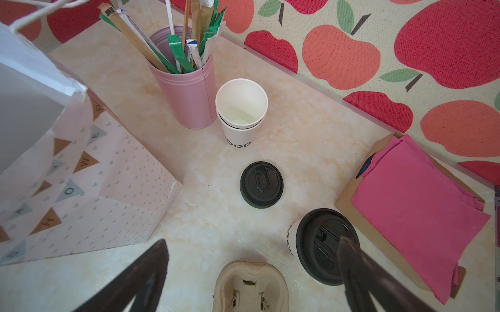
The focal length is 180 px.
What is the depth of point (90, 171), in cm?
14.1
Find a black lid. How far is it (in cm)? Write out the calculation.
Position in the image: (261, 182)
Endpoints: (239, 184), (283, 184)
Size in the image = 283 − 239 = 44 px
Real size ≈ 8.6 cm
Distance from the camera = focal length × real size / size in the image = 180 × 8.6 / 44 = 35.2 cm
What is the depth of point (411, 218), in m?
0.335
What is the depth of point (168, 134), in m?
0.392
